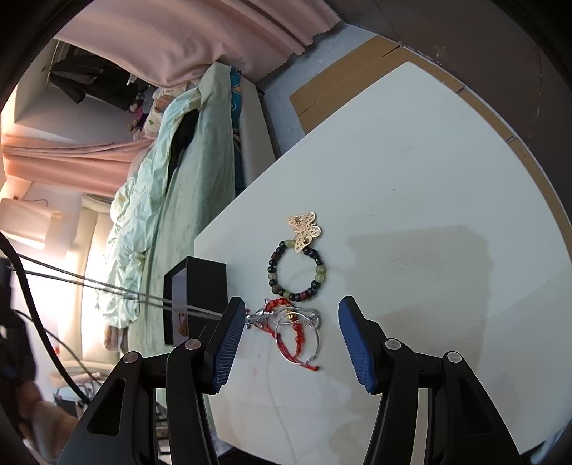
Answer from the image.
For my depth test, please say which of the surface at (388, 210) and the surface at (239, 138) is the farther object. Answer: The surface at (239, 138)
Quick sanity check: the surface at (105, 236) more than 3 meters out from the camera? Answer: No
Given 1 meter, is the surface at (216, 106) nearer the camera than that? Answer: Yes
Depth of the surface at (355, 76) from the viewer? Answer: Around 0.756 meters
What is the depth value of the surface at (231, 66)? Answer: Around 1.055 meters
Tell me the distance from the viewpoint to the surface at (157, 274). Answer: Around 0.551 meters
